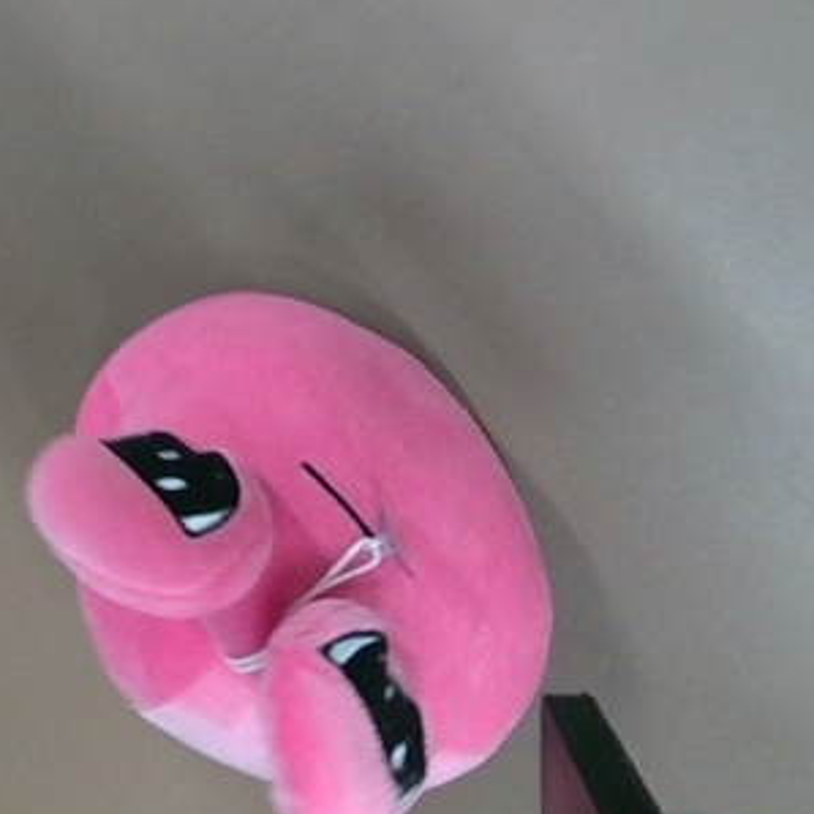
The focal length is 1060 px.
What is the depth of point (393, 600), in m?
0.291
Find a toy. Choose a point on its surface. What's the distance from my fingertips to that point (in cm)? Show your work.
Where the fingertips would meet: pixel (231, 714), depth ≈ 16.4 cm
Toy: pixel (311, 534), depth ≈ 29.7 cm
Ahead = object depth - fingertip depth = 29.7 - 16.4 = 13.3 cm
Right of the fingertips ≈ 1.4 cm
Down from the fingertips ≈ -0.2 cm
Distance = sqrt(ahead^2 + right^2 + down^2) = sqrt(13.3^2 + 1.4^2 + (-0.2)^2) = 13.4 cm
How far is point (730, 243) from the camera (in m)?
0.386
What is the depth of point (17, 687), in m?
0.492
